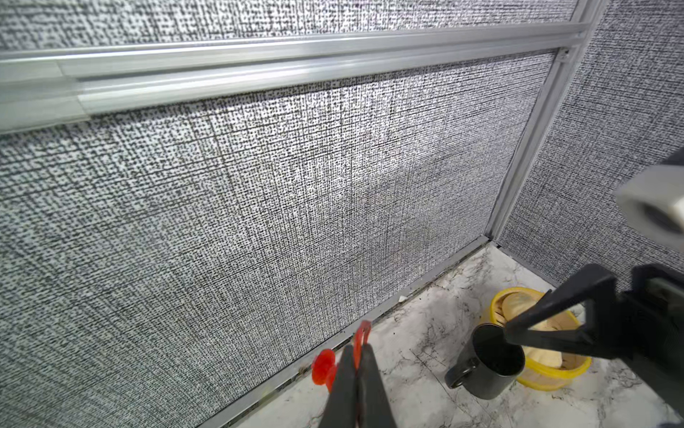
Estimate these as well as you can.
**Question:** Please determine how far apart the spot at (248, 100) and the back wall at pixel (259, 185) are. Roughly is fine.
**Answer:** 86 mm

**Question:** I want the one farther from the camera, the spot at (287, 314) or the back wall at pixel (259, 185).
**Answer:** the spot at (287, 314)

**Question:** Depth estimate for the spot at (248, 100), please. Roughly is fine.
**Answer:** 238 mm

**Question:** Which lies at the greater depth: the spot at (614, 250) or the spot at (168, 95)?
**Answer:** the spot at (614, 250)

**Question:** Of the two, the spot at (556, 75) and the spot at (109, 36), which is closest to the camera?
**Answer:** the spot at (109, 36)

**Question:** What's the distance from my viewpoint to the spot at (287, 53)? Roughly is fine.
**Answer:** 221 mm

